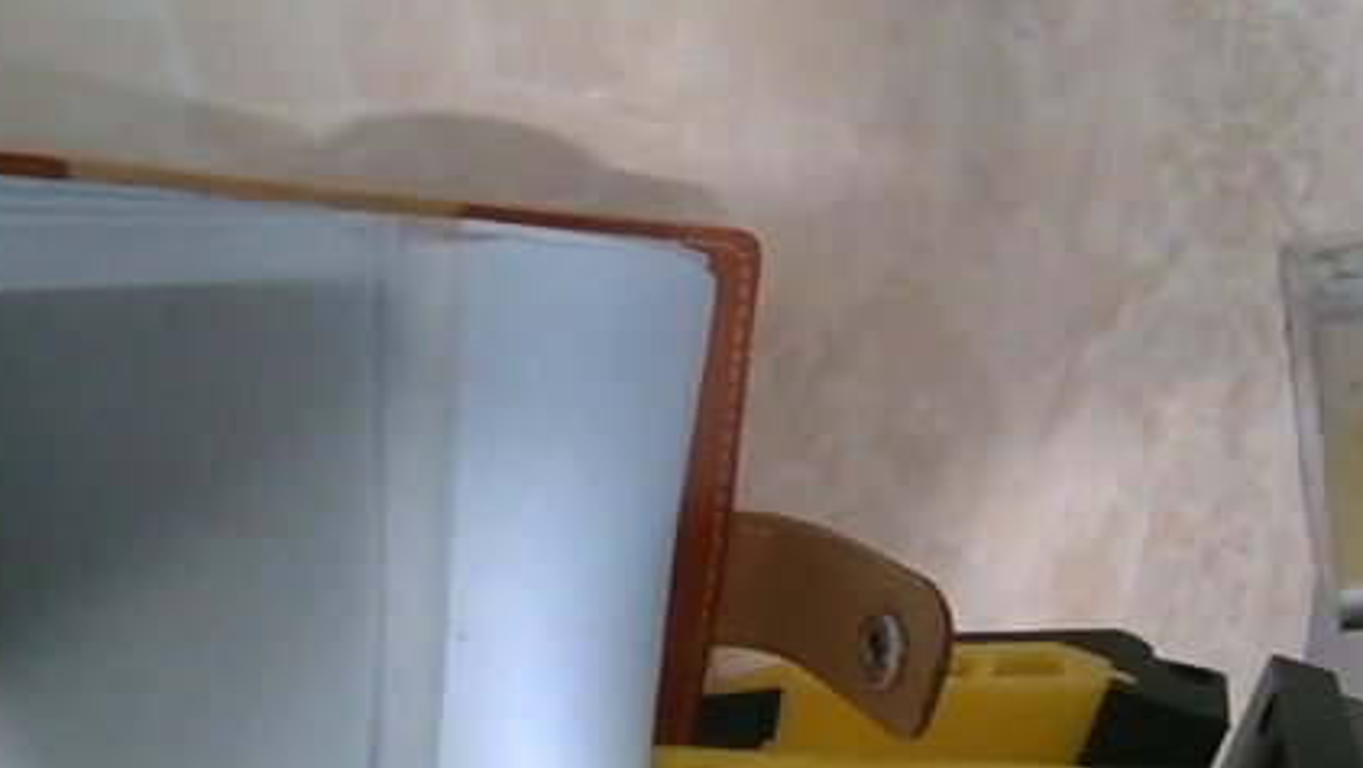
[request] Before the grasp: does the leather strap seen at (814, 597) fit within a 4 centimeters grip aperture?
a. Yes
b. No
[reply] a.
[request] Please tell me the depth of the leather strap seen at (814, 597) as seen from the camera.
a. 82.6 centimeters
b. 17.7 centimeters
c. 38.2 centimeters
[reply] b.
